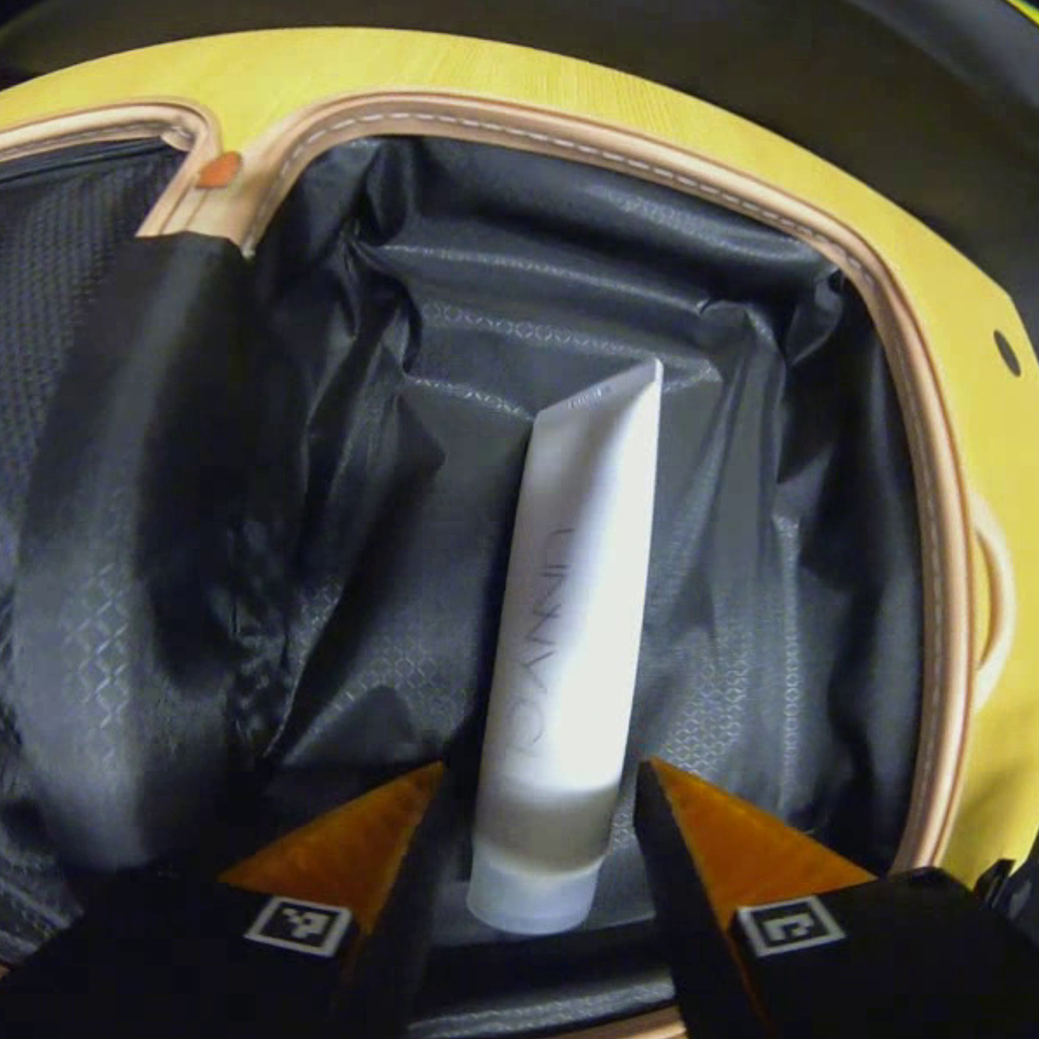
Input: To pick up the tall white tube, how wide is it across?
Output: 0.034 m.
Input: Depth to the tall white tube, please.
Output: 0.125 m.
